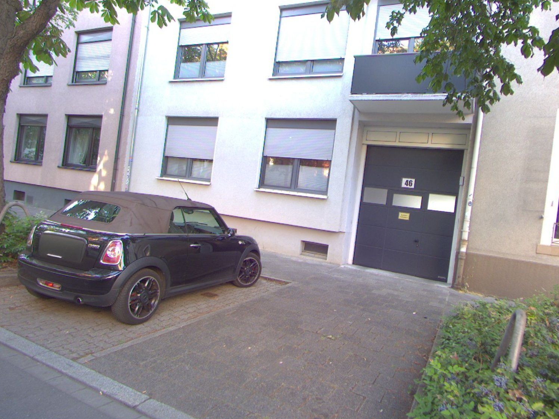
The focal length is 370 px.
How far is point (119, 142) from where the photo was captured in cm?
1282

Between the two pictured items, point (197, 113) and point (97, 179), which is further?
point (97, 179)

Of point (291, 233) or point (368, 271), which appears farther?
point (291, 233)

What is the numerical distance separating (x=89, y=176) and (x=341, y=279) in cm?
1037

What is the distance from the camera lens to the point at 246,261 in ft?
20.9

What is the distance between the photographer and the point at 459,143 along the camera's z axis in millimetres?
8270

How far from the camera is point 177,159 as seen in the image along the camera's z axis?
39.2 feet

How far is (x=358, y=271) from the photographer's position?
862 cm

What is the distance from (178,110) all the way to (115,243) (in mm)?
8471

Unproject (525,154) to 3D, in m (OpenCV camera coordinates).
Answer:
(5.04, -1.09, 7.18)

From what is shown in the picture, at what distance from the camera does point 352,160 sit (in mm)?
9001

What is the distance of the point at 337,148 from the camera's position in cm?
908

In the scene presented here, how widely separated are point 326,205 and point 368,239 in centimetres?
141

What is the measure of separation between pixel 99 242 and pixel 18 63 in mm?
3020

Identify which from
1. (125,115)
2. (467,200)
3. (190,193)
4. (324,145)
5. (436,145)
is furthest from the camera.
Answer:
(125,115)

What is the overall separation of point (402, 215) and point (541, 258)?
9.92 ft

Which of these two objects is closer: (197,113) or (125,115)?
(197,113)

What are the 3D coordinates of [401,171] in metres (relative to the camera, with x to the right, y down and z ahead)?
(3.05, -0.92, 9.01)

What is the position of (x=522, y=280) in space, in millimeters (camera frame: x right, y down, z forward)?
(4907, 1388, 7062)

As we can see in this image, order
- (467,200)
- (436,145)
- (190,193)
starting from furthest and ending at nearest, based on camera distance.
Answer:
(190,193)
(436,145)
(467,200)

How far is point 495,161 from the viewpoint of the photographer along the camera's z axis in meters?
7.46

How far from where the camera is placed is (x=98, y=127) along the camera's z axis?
45.1ft

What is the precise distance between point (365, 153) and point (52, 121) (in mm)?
12320
